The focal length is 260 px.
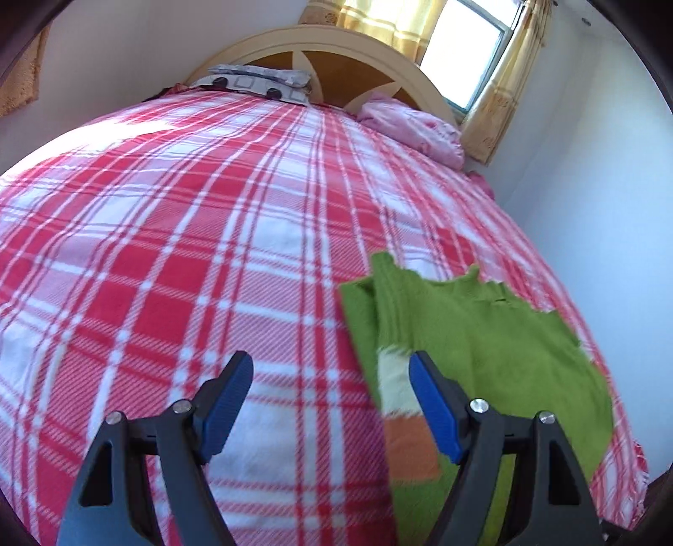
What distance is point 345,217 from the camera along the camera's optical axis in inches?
10.81

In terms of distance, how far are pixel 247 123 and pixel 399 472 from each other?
64.7 centimetres

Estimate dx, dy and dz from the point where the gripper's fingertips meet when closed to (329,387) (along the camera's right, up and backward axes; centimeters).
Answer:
(0.0, -2.2, -0.7)

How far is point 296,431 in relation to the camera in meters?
0.113

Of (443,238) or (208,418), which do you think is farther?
(443,238)

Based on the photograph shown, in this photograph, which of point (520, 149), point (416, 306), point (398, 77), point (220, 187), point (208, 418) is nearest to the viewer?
point (208, 418)

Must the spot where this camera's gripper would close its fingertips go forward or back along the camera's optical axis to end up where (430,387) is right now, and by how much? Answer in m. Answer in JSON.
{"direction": "back", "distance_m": 0.045}

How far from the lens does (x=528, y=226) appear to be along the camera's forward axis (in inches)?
60.24

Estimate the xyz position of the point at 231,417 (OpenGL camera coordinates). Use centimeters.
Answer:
(-3.6, -4.8, -8.1)

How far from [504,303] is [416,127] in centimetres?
110.3

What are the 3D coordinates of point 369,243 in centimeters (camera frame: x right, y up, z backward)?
(4.1, 4.4, -25.6)

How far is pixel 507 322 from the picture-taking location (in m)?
0.237

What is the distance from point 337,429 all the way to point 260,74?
1360 millimetres

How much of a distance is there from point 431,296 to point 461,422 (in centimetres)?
13.8

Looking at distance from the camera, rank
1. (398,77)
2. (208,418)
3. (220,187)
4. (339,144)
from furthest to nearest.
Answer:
(398,77)
(339,144)
(220,187)
(208,418)

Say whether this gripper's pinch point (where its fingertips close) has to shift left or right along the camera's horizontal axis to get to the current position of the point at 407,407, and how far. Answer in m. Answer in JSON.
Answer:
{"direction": "right", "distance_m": 0.040}

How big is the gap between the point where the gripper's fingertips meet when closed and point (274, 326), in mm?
41

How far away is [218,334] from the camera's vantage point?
135 mm

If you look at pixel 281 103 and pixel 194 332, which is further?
pixel 281 103

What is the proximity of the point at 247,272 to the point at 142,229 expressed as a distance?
101 millimetres

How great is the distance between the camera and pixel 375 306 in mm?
172

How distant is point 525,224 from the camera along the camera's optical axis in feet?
5.124

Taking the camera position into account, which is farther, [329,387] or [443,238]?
[443,238]

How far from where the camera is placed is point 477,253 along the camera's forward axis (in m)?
0.351

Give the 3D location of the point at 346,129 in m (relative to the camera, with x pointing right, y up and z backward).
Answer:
(0.061, 0.535, -0.759)

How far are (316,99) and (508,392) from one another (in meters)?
1.591

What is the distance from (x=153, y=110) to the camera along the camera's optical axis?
1.419 ft
